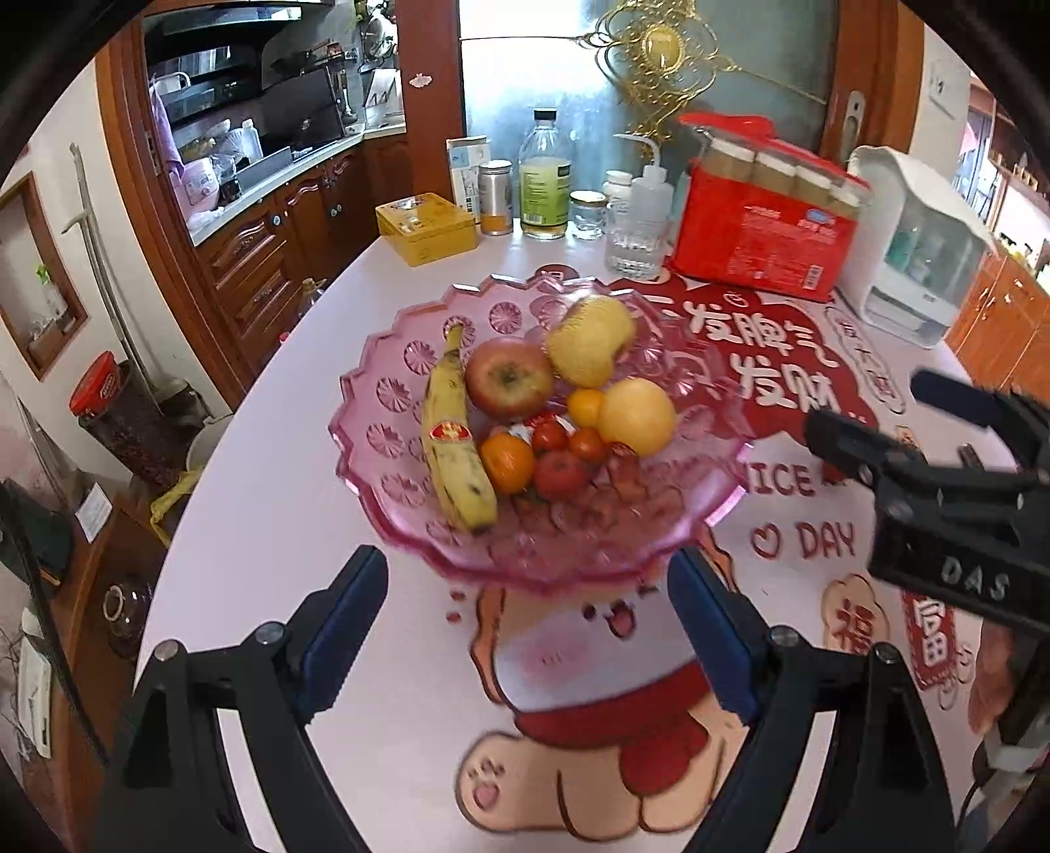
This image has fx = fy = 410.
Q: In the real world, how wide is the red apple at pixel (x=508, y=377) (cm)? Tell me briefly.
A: Roughly 6.3 centimetres.
